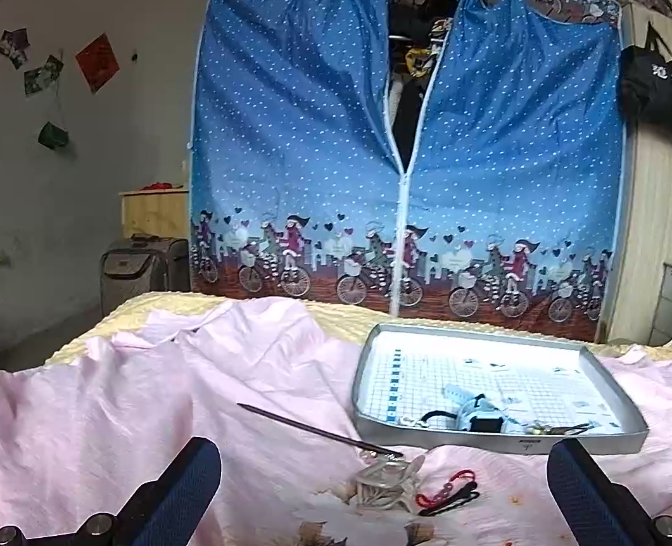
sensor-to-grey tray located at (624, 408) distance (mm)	376
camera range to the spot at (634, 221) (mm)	1106
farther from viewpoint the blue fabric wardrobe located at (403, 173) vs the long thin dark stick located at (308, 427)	blue fabric wardrobe
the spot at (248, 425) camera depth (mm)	342
